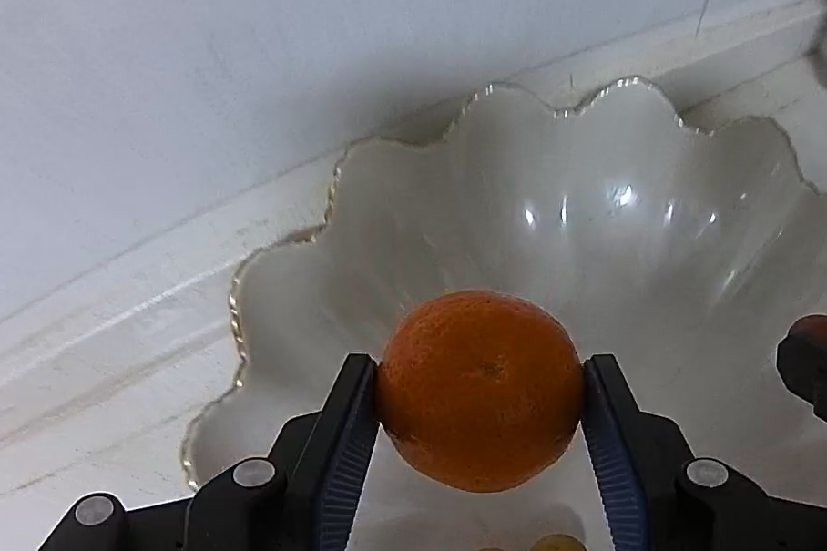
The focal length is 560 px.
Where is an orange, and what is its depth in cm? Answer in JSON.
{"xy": [477, 393], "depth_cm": 10.2}
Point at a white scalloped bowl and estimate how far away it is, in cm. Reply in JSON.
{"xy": [675, 245], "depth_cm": 24.5}
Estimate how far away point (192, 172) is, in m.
0.19
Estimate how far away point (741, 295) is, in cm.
23.5
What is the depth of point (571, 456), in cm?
20.9
